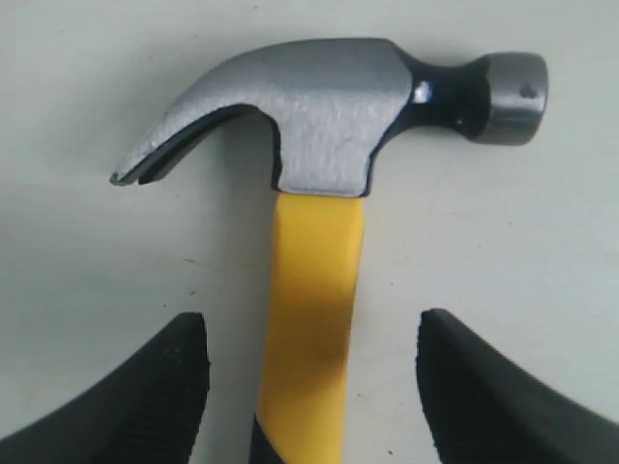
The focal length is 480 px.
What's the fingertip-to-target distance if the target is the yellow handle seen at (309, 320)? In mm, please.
About 7mm from the yellow handle seen at (309, 320).

